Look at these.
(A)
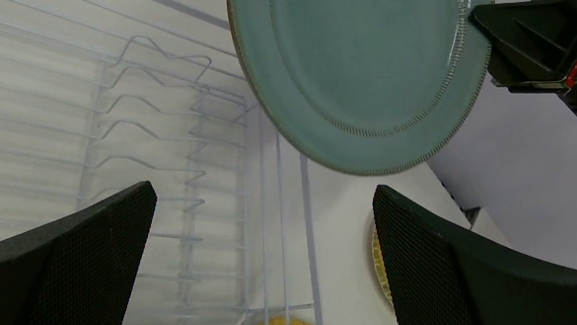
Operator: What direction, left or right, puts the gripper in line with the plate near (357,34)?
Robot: right
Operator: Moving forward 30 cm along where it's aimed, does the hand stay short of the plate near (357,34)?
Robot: no
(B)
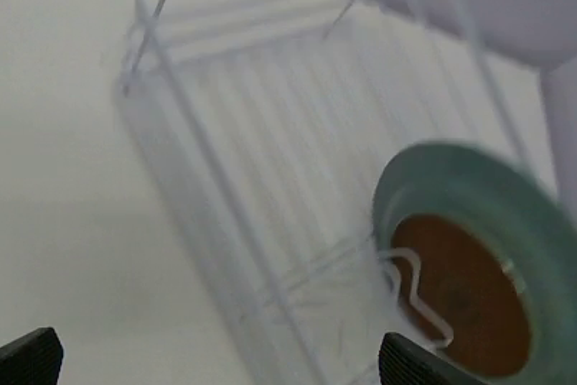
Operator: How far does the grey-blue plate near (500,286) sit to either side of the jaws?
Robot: 17.1 cm to the right
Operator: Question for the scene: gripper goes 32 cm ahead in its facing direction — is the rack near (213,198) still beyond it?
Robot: no
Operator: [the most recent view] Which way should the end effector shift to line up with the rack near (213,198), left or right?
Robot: left
